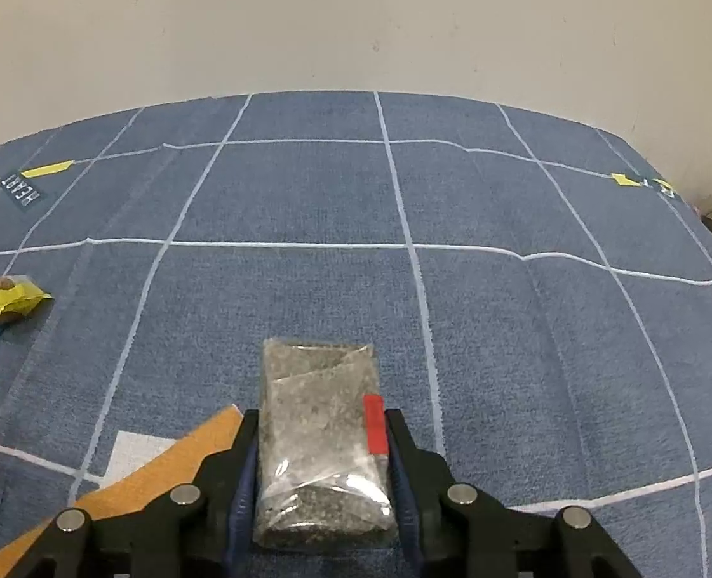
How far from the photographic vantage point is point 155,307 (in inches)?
6.31

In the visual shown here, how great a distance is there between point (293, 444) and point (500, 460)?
7.3 cm

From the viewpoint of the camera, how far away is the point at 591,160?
0.982 ft

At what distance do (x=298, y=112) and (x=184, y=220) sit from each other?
17.1cm

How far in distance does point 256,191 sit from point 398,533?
202 mm

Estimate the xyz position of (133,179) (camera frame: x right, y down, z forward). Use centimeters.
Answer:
(-16.0, -8.3, 24.3)

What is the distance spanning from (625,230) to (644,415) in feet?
0.494

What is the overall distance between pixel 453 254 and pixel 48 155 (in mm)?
406

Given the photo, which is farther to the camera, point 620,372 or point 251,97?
point 251,97

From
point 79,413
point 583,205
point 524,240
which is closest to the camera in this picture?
point 79,413

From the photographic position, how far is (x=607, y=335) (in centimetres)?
15.9

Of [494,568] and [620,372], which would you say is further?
[620,372]

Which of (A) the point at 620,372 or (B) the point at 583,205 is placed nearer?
(A) the point at 620,372

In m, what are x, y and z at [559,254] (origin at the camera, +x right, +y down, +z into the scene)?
(0.113, -0.021, 0.196)

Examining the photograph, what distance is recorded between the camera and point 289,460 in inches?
3.59

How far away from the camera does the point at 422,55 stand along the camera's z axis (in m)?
0.337

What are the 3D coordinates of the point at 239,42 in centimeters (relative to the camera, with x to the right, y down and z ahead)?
(-11.0, -25.2, 32.5)

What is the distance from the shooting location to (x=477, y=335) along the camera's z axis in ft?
0.513

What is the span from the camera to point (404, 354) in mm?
149

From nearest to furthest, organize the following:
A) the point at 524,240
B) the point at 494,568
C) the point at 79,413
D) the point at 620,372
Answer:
1. the point at 494,568
2. the point at 79,413
3. the point at 620,372
4. the point at 524,240

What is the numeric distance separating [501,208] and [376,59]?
0.733 ft

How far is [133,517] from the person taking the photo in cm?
6.5

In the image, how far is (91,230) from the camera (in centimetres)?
20.1
